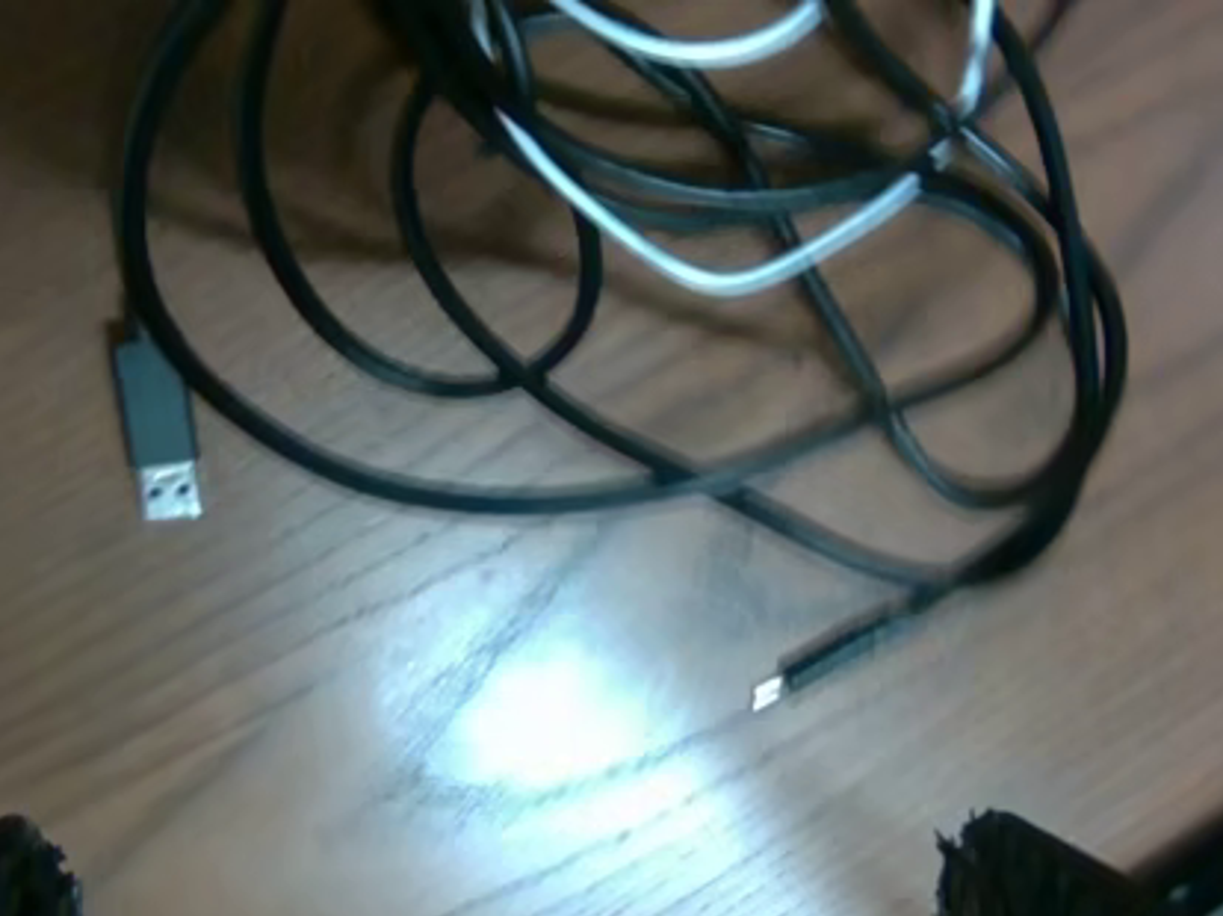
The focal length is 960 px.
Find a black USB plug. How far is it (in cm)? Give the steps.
Pixel: (152, 388)
Edges: (143, 328), (172, 517)
Size in the image = √((172 - 143)² + (517 - 328)²) = 191 px
Actual size ≈ 4.2 cm
Distance from the camera = focal length · actual size / size in the image = 960 · 4.2 / 191 = 21.1 cm
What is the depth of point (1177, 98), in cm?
23.6
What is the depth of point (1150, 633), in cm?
27.7
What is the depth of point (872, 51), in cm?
21.8
